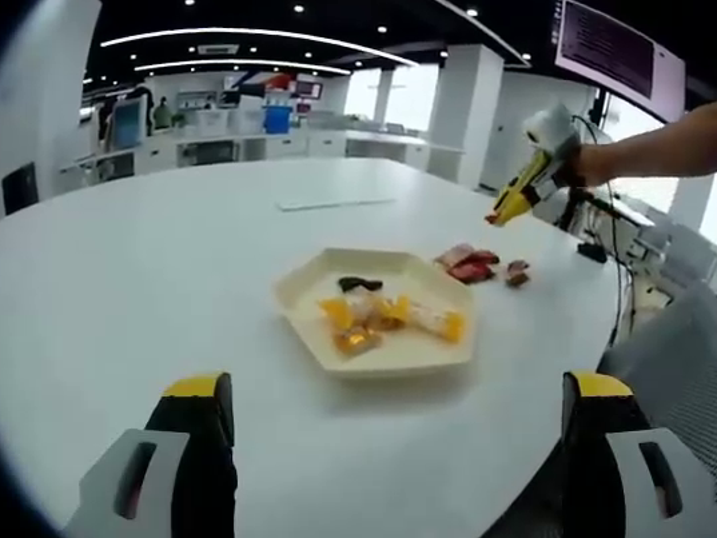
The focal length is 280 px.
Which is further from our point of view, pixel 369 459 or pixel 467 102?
pixel 467 102

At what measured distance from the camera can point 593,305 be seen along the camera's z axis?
350mm

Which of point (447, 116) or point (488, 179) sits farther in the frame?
point (488, 179)

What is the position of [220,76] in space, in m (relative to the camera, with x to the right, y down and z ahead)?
(-3.690, -4.726, 5.307)

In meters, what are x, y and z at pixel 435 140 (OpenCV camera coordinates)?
(1.235, -2.112, 4.185)

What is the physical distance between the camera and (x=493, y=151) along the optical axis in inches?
174.82

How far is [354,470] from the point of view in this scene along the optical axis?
6.09 inches

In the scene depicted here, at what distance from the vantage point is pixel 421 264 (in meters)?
0.361

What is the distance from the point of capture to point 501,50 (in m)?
3.142

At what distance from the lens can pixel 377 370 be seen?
205 millimetres

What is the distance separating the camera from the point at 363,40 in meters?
4.268

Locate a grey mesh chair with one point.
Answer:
(697, 385)

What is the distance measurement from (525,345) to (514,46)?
16.182 ft

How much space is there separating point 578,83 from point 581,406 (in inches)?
209.69

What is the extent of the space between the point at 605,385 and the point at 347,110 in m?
6.856

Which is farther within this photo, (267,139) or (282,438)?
(267,139)

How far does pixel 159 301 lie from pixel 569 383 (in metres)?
0.370

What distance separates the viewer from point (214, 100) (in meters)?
5.450
